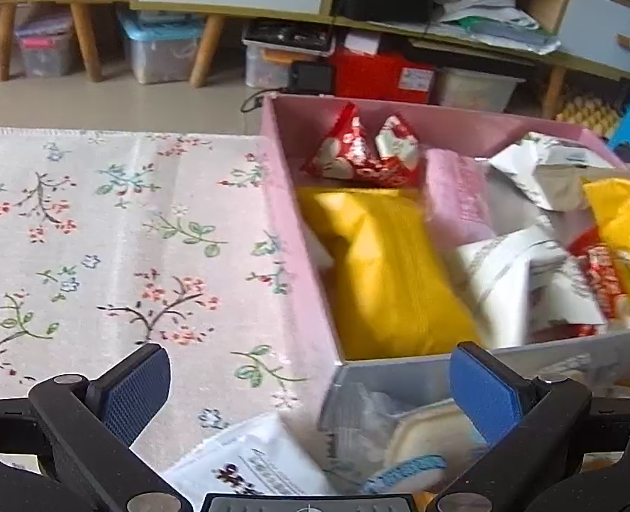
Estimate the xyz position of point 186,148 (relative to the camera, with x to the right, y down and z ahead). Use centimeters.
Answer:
(-8.3, -6.9, 33.2)

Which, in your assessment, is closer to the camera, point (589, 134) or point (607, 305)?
point (607, 305)

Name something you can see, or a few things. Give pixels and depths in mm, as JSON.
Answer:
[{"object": "floral bench cloth", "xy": [27, 231], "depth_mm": 254}, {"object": "pink box", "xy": [277, 160], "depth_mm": 263}, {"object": "loose packets", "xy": [254, 461], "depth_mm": 171}, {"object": "white packets", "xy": [516, 280], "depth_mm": 216}]

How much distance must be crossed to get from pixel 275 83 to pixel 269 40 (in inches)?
4.05

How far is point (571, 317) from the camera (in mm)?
223

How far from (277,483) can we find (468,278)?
131mm

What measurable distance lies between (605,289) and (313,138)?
0.643 feet

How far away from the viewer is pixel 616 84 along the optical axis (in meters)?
1.220

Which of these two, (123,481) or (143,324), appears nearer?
(123,481)

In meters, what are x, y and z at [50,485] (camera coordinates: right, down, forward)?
(-0.036, 0.032, 0.061)

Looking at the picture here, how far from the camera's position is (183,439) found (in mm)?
192

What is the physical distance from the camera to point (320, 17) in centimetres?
98.0

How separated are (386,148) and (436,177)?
3.6 centimetres

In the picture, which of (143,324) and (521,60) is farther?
(521,60)

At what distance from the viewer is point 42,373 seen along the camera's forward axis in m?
0.199

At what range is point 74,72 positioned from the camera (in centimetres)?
103.7

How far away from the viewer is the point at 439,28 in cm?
101.1

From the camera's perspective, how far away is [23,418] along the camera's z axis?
0.267 ft
